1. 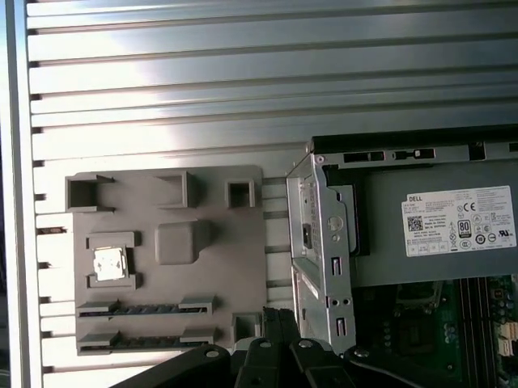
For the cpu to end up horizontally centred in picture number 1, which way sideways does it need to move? right
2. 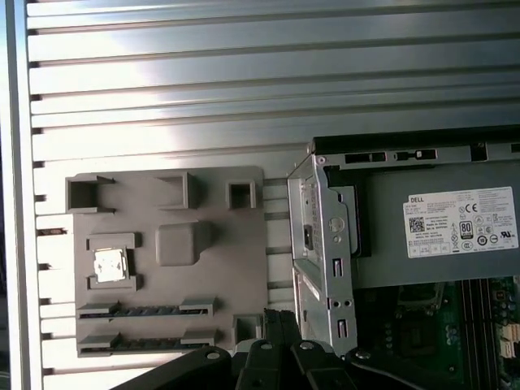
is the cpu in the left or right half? left
